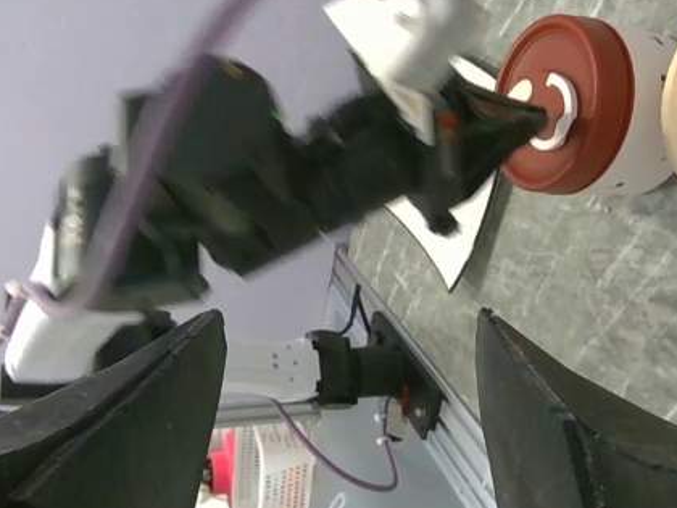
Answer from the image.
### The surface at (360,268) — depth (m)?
It's about 0.949 metres away.

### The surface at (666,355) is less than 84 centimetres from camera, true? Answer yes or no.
yes

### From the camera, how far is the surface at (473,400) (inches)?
Approximately 25.4 inches.

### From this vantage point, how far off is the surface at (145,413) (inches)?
The depth is 3.9 inches.

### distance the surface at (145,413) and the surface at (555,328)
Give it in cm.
The distance is about 47.6 centimetres.

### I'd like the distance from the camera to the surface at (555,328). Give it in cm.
52.4 centimetres, roughly.

